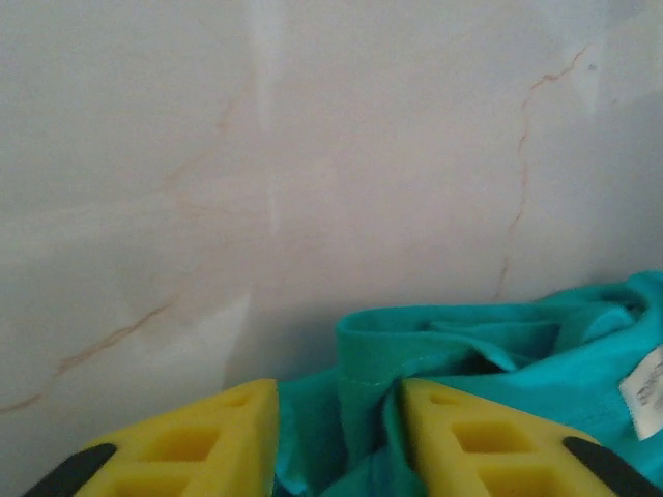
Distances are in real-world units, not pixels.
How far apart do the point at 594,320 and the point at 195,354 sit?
0.12 metres

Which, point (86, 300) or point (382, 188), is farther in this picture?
point (382, 188)

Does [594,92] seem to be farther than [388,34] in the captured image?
Yes

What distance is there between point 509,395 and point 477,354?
1.3cm

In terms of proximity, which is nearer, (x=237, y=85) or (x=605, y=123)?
(x=237, y=85)

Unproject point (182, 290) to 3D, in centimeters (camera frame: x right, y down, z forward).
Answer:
(-3.6, 1.0, 9.7)

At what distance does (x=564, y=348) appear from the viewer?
0.12 m

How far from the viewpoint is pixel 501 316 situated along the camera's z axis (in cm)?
13.0

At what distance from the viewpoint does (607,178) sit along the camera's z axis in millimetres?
202

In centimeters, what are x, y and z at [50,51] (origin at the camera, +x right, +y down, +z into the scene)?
(-6.1, -4.2, 8.7)

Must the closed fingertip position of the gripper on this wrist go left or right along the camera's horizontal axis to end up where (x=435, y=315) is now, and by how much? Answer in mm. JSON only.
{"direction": "right", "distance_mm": 29}

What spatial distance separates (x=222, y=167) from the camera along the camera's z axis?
10.4cm

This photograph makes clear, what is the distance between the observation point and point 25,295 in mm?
81

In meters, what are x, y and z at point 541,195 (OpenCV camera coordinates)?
(0.089, -0.022, 0.172)

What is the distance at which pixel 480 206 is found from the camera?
0.499ft

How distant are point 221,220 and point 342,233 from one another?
0.04 meters

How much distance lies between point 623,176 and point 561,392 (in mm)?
153

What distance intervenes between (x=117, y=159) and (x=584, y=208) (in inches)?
7.60

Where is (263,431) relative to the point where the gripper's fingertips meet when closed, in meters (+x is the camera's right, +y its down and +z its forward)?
(-0.015, 0.002, -0.011)

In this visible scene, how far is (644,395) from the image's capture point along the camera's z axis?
127 mm

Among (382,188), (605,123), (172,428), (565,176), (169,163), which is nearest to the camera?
(172,428)

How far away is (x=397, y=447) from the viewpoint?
82 mm

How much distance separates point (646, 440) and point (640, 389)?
17mm

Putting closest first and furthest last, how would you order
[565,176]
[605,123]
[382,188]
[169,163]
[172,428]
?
[172,428]
[169,163]
[382,188]
[565,176]
[605,123]

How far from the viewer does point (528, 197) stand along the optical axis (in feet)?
0.55

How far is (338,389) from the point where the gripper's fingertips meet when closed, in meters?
0.004

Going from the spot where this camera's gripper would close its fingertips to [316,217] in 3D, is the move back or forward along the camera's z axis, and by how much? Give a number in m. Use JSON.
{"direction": "forward", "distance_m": 0.023}
